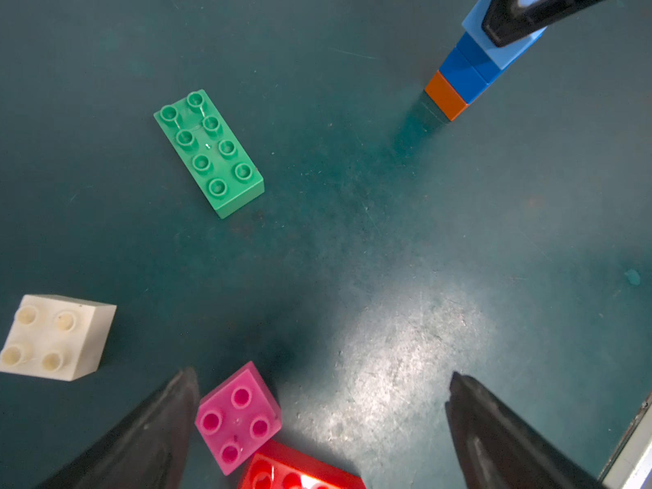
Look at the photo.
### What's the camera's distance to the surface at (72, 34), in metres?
About 0.164 metres.

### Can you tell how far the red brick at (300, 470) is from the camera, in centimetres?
About 13.3 centimetres.

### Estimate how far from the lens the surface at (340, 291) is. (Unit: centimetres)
16.6 centimetres, roughly.

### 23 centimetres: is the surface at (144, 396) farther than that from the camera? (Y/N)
N

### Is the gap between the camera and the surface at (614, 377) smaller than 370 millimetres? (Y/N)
Y

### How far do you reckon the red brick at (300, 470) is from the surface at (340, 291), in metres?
Straight line: 0.085 metres.

